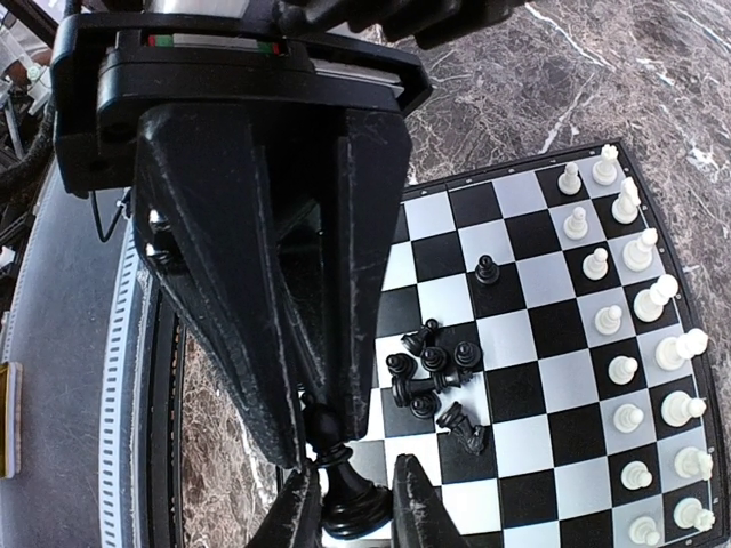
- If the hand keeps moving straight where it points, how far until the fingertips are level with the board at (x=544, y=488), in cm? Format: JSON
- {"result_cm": 4.7}
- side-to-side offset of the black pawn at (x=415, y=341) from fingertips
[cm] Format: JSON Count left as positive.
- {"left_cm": -3.4}
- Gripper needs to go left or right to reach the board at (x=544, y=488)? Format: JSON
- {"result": "right"}
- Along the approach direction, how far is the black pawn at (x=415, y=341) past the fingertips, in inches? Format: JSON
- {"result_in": 4.8}
